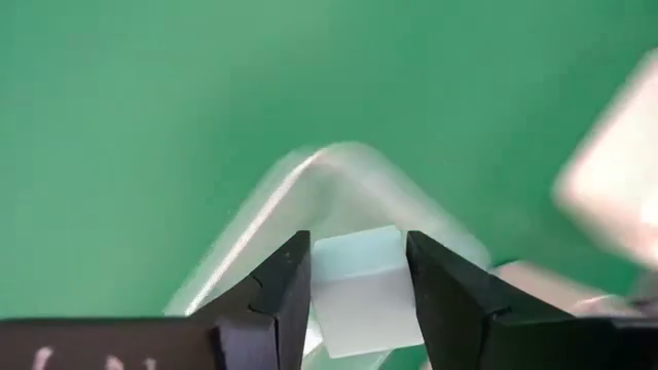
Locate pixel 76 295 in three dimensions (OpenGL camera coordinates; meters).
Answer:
(-0.162, -0.068, -0.209)

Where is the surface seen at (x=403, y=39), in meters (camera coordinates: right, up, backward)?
(0.051, 0.105, -0.233)

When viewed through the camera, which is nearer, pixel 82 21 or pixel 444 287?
pixel 444 287

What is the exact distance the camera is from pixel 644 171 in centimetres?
24.5

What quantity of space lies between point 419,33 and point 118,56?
0.635 feet

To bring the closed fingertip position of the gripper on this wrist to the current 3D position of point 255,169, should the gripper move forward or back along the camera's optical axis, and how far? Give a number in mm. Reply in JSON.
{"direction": "forward", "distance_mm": 115}

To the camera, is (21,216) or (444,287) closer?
(444,287)

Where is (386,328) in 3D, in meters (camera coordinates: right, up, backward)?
(0.016, -0.041, -0.097)

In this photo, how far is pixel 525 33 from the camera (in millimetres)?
261

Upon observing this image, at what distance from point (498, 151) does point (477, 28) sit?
0.327 feet

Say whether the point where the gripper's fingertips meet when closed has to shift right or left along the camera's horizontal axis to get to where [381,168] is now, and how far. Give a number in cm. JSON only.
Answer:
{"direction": "right", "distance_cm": 2.8}

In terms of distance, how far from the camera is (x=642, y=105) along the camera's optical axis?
0.279 meters

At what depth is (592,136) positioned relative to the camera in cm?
30.2

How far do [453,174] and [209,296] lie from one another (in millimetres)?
210

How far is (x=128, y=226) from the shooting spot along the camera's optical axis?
0.209 metres

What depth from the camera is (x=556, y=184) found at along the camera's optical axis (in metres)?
0.308

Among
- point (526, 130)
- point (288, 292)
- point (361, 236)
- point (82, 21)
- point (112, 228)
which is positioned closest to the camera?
point (288, 292)

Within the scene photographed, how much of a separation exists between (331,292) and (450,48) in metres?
0.222

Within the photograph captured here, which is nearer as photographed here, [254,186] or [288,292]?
[288,292]

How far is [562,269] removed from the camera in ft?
1.112

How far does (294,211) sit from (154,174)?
3.68 inches

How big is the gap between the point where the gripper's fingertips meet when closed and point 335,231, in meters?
0.144

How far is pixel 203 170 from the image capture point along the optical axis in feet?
0.705

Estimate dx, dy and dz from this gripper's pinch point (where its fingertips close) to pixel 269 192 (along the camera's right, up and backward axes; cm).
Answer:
(-5.3, 1.6, -12.1)

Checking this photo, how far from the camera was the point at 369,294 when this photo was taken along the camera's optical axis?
0.301ft

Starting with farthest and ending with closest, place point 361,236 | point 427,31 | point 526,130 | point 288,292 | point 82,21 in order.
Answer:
point 526,130 > point 427,31 > point 82,21 > point 361,236 > point 288,292

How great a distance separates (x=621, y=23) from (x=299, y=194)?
1.030 ft
